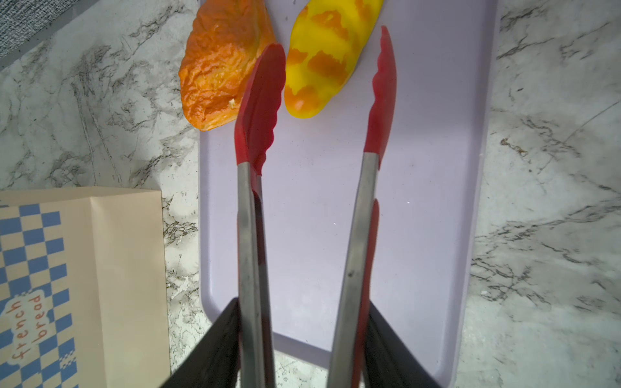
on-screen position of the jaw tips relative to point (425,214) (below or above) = below
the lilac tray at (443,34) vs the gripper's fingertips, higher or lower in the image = higher
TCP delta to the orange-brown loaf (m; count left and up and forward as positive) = [+0.062, +0.115, +0.156]
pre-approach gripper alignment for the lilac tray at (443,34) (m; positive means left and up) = [-0.110, +0.113]
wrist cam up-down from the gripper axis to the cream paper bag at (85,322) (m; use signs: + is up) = -0.131
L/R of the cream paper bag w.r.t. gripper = left
